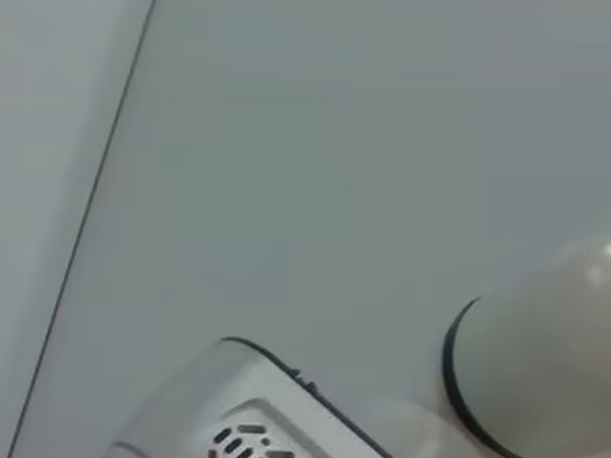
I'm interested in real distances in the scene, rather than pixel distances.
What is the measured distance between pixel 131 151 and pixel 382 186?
0.663 feet

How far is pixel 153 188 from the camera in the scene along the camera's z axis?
3.147 ft

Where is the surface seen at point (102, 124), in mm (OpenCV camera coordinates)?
(-159, -82, 974)

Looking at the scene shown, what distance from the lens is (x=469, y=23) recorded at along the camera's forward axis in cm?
94.9

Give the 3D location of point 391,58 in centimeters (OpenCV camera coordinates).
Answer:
(6.4, -12.9, 95.4)

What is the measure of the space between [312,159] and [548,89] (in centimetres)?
17.5

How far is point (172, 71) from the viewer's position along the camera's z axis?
993 mm

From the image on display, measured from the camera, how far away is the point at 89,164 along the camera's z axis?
964 millimetres

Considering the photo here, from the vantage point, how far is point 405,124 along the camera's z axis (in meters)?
0.933

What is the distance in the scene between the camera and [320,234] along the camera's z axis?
0.918 meters

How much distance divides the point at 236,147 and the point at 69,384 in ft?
0.717

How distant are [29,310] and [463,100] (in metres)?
0.352

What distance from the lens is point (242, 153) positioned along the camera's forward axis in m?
0.954

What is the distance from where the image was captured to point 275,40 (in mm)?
983

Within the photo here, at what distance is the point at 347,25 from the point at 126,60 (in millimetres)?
179

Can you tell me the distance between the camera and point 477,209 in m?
0.899

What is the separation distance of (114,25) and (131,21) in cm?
2.3

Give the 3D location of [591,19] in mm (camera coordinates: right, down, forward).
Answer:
(205, -151, 927)
